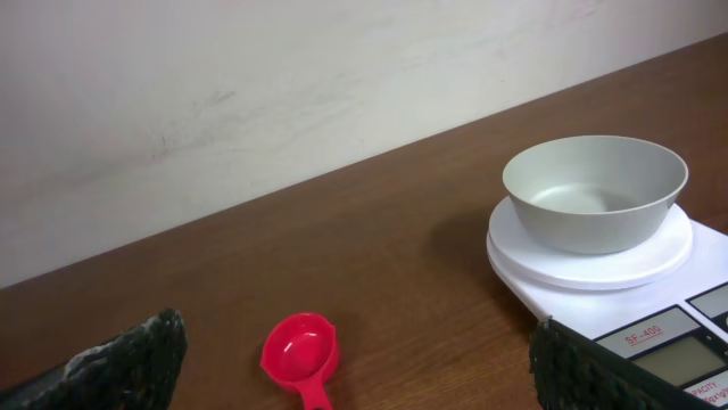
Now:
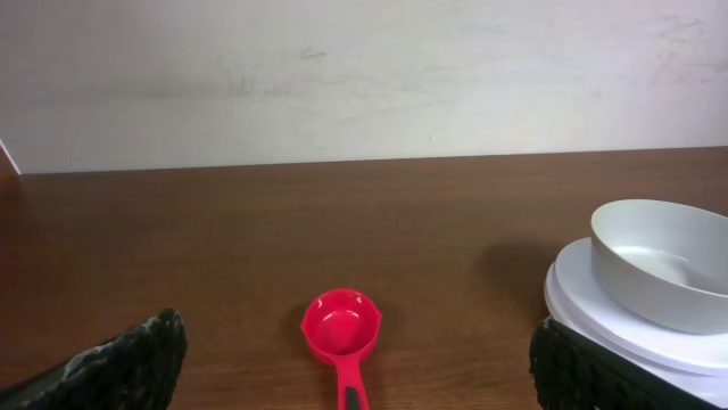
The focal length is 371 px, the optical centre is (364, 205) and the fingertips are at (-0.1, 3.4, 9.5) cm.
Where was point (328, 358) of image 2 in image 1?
[291, 386]
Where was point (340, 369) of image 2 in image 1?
[305, 393]
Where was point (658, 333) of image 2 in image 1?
[591, 262]
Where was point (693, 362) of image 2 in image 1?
[628, 278]
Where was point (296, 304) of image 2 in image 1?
[258, 343]
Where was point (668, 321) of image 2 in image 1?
[598, 248]
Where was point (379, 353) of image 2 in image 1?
[346, 365]
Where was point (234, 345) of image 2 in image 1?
[205, 403]
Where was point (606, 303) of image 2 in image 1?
[541, 250]
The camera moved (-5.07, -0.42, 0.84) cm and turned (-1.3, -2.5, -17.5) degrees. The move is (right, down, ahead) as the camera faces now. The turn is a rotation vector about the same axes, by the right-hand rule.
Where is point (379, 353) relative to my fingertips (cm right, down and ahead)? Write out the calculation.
Match in image 1: (346, 365)
Lens distortion: small
Without the rotation = (346, 365) rotated by (1.3, 2.5, 17.5) degrees = (317, 344)
Shift in x = 317 - 379 = -62 px
Pixels from centre = 317 - 364 = -47 px
Depth = (focal length * move right - pixels from centre * move ahead) / shift = (371 * (-5.07) - (-47) * 0.84) / (-62) = (-1880.97 - (-39.48)) / (-62) = -1841.49 / (-62) = 29.7 cm
Right of the camera = (x - centre x) * depth / focal length = (379 - 364) * 29.7 / 371 = 1.2 cm
Down from the camera = (y - centre y) * depth / focal length = (353 - 205) * 29.7 / 371 = 11.8 cm
From the fingertips = (right, down, depth) - fingertips = (1.2, 11.8, 29.7) - (-0.1, 3.4, 9.5) = (1.3, 8.4, 20.2) cm
Would the fingertips close on that exact spot? no
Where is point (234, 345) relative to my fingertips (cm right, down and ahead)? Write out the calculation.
Match in image 1: (205, 403)
Lens distortion: small
Without the rotation = (205, 403) rotated by (1.3, 2.5, 17.5) degrees = (176, 336)
Shift in x = 176 - 234 = -58 px
Pixels from centre = 176 - 364 = -188 px
Depth = (focal length * move right - pixels from centre * move ahead) / shift = (371 * (-5.07) - (-188) * 0.84) / (-58) = (-1880.97 - (-157.92)) / (-58) = -1723.05 / (-58) = 29.7 cm
Right of the camera = (x - centre x) * depth / focal length = (234 - 364) * 29.7 / 371 = -10.4 cm
Down from the camera = (y - centre y) * depth / focal length = (345 - 205) * 29.7 / 371 = 11.2 cm
From the fingertips = (right, down, depth) - fingertips = (-10.4, 11.2, 29.7) - (-0.1, 3.4, 9.5) = (-10.3, 7.8, 20.2) cm
Would the fingertips close on that exact spot? no
